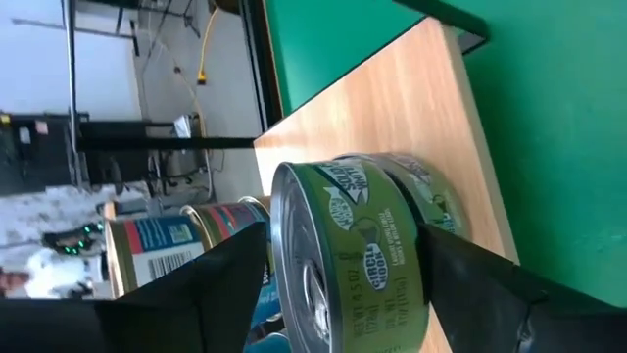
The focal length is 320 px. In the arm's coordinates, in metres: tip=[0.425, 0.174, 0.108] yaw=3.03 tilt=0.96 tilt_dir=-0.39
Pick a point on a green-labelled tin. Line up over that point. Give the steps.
Green-labelled tin: pixel (367, 265)
Where the gripper would land: (345, 234)
Offset right in the image ~ 0.014 m
Offset up in the image ~ -0.007 m
Image right, in the arm's axes = (cos(yaw), sin(yaw)) = (cos(3.03), sin(3.03)) = (-0.994, 0.111)
Image up, in the arm's axes = (-sin(yaw), cos(yaw)) = (-0.111, -0.994)
Move = offset right * image right + offset up * image up = 0.014 * (-0.994, 0.111) + (-0.007) * (-0.111, -0.994) = (-0.013, 0.009) m
Target = tip + move = (0.425, 0.174) + (-0.013, 0.009) = (0.412, 0.183) m
Distance to move = sqrt((-0.013)**2 + 0.009**2) = 0.016 m
Lined up before moving (within 0.02 m)? 0.016 < 0.02, so yes
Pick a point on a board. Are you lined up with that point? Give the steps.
Board: pixel (411, 108)
Where the gripper would land: (345, 234)
Offset right in the image ~ -0.021 m, ignoring height (the point only appears right of the landing spot because of the viewpoint)
Offset up in the image ~ 0.048 m
Image right, in the arm's axes = (cos(yaw), sin(yaw)) = (cos(3.03), sin(3.03)) = (-0.994, 0.111)
Image up, in the arm's axes = (-sin(yaw), cos(yaw)) = (-0.111, -0.994)
Move = offset right * image right + offset up * image up = -0.021 * (-0.994, 0.111) + 0.048 * (-0.111, -0.994) = (0.016, -0.050) m
Target = tip + move = (0.425, 0.174) + (0.016, -0.050) = (0.441, 0.124) m
Distance to move = sqrt(0.016**2 + (-0.050)**2) = 0.052 m
Lined up (within 0.02 m)? 0.052 >= 0.02, so no
